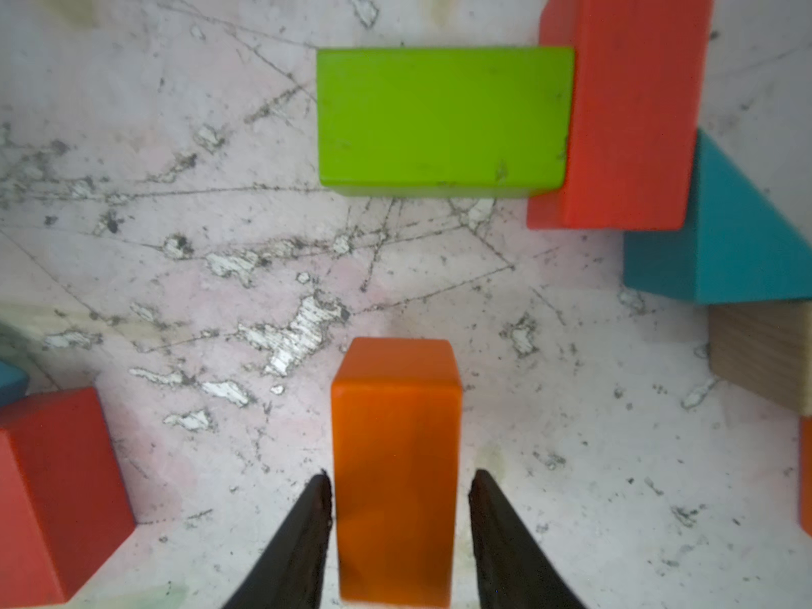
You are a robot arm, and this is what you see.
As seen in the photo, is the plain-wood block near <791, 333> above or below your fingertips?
above

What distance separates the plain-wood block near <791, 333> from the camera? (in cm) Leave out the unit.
8.9

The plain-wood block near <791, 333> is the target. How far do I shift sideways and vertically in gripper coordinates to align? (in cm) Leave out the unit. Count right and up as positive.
10.2, 4.1

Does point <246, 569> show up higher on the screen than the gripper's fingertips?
no

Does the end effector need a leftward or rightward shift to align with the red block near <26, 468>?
left

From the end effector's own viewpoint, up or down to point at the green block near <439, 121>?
up

